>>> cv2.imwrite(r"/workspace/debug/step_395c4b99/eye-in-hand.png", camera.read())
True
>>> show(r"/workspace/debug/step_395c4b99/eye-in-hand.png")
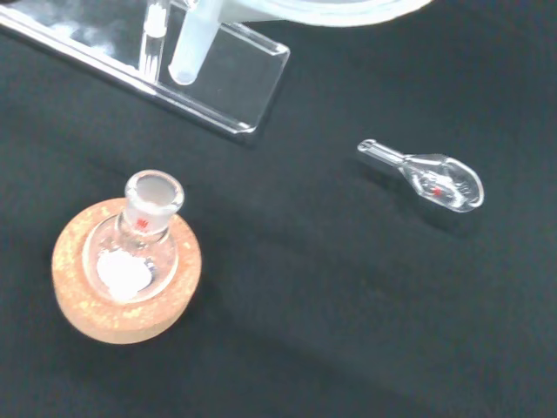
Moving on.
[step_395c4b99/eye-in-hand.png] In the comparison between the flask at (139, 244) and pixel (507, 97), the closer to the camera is the flask at (139, 244).
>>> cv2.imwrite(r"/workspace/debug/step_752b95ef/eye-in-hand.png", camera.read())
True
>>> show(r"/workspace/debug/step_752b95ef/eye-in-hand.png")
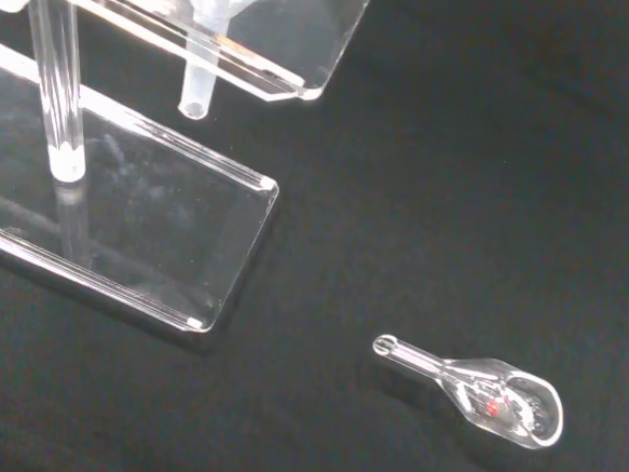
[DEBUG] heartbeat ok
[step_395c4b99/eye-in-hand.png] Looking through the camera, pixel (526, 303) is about forty-one centimetres away.
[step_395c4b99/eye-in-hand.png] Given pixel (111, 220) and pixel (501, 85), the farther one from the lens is pixel (501, 85).
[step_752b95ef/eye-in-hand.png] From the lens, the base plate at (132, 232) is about thirty-three centimetres away.
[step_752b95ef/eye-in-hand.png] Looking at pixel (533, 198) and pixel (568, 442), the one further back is pixel (533, 198).
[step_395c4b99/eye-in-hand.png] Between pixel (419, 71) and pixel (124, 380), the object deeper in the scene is pixel (419, 71).
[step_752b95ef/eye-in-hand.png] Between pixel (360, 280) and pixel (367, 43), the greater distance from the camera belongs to pixel (367, 43).
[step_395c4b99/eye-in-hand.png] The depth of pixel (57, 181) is thirty-three centimetres.
